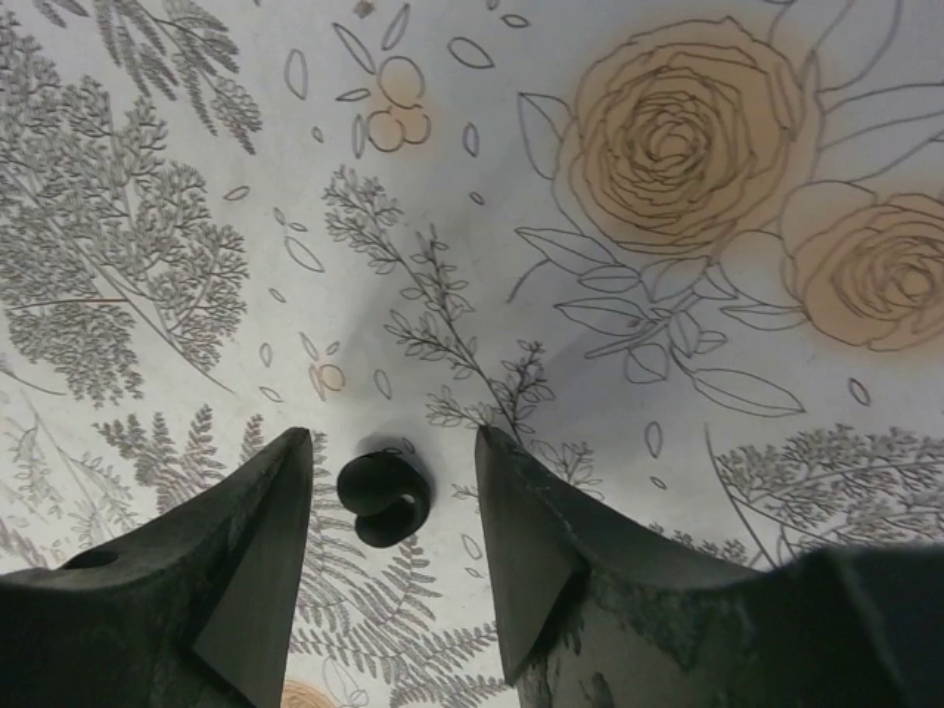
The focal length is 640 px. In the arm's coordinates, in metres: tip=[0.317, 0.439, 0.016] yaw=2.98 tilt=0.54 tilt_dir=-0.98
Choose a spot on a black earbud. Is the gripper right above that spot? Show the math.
Black earbud: pixel (384, 487)
Spot straight below the gripper: (410, 416)
Offset right in the picture ≈ -0.004 m
Offset up in the picture ≈ -0.016 m
Picture right, in the arm's axes = (cos(yaw), sin(yaw)) = (cos(2.98), sin(2.98)) = (-0.987, 0.161)
Picture up, in the arm's axes = (-sin(yaw), cos(yaw)) = (-0.161, -0.987)
Move = offset right × picture right + offset up × picture up = -0.004 × (-0.987, 0.161) + (-0.016) × (-0.161, -0.987) = (0.007, 0.015) m
Target = tip + move = (0.317, 0.439) + (0.007, 0.015) = (0.324, 0.454) m
Distance to move = √(0.007² + 0.015²) = 0.017 m
Lined up (within 0.02 m)? 0.017 < 0.02, so yes
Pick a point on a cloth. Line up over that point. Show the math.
Cloth: pixel (171, 227)
Spot straight below the gripper: (410, 416)
Offset right in the picture ≈ -0.064 m
Offset up in the picture ≈ 0.041 m
Picture right, in the arm's axes = (cos(yaw), sin(yaw)) = (cos(2.98), sin(2.98)) = (-0.987, 0.161)
Picture up, in the arm's axes = (-sin(yaw), cos(yaw)) = (-0.161, -0.987)
Move = offset right × picture right + offset up × picture up = -0.064 × (-0.987, 0.161) + 0.041 × (-0.161, -0.987) = (0.057, -0.051) m
Target = tip + move = (0.317, 0.439) + (0.057, -0.051) = (0.374, 0.388) m
Distance to move = √(0.057² + (-0.051)²) = 0.076 m
Lined up to begin with (within 0.02 m)? 0.076 ≥ 0.02, so no
